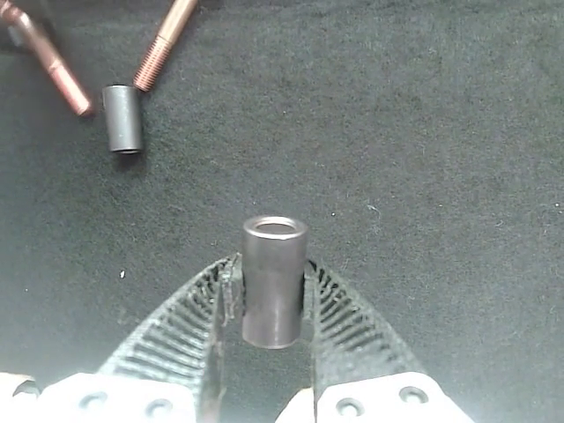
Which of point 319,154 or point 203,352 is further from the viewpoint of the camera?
point 319,154

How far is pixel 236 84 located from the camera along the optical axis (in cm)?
21.7

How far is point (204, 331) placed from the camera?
3.80 inches

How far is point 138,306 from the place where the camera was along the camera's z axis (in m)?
0.23

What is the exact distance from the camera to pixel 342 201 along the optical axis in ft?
0.70

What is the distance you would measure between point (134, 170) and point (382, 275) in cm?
14.9

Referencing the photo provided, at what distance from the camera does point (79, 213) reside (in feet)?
0.76

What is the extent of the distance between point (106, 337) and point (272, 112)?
0.524 ft

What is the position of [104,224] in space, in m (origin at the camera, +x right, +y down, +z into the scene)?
(-0.107, 0.007, 0.229)

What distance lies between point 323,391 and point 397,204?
0.14 metres

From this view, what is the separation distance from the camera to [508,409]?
20.6cm

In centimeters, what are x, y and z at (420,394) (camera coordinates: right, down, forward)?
(2.5, 3.6, 7.8)

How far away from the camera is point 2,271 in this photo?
23.7cm

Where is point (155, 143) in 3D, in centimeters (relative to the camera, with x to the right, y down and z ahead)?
(-7.7, -3.8, 22.4)

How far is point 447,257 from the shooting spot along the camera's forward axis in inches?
8.16

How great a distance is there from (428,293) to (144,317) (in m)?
0.16

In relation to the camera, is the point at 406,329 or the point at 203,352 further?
the point at 406,329

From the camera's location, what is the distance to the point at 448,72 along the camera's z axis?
0.674 feet

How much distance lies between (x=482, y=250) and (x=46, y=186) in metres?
0.24
